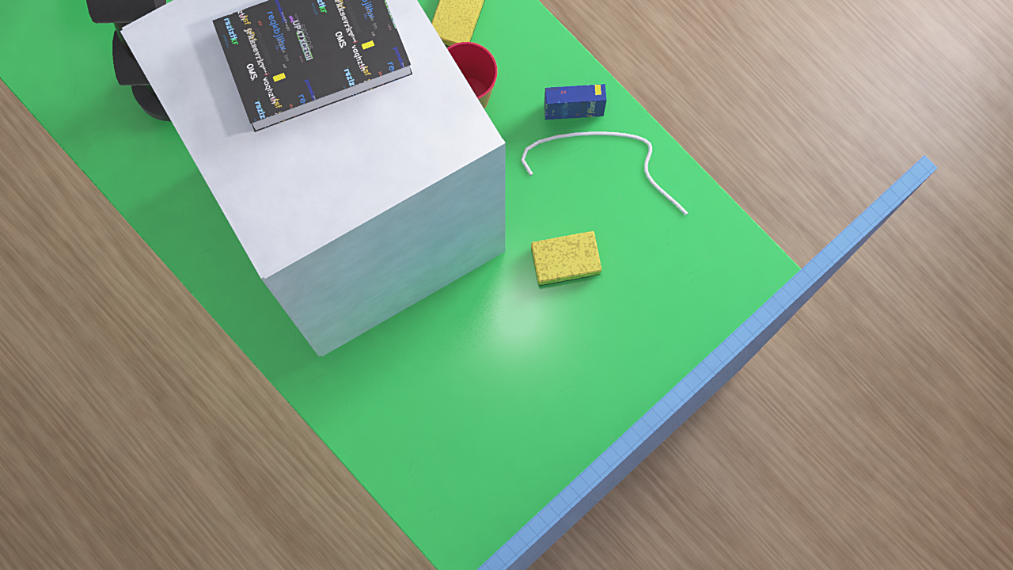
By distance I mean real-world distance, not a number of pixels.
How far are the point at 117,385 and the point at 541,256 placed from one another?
1.200 m

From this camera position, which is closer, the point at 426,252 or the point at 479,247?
the point at 426,252

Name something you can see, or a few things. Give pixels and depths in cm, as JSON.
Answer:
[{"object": "box", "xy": [574, 101], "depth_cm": 222.3}]

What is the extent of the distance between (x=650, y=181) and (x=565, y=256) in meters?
0.179

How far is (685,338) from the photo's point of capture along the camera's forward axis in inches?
87.62

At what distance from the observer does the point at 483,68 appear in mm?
2254

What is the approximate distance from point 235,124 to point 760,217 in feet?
5.313

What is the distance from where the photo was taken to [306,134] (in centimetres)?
173.2

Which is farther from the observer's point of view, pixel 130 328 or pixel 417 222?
pixel 130 328

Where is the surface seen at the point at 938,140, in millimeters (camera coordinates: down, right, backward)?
(-300, 895, -3158)

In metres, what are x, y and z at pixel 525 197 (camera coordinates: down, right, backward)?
(-0.130, 0.029, -2.270)

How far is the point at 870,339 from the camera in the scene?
307.1 cm

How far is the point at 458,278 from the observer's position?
224.4 cm

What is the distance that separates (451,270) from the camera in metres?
2.171

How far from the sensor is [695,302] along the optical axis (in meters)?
2.237

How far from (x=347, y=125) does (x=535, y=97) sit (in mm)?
620

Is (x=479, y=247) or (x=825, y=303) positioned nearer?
(x=479, y=247)

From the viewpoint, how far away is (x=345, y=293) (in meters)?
1.955
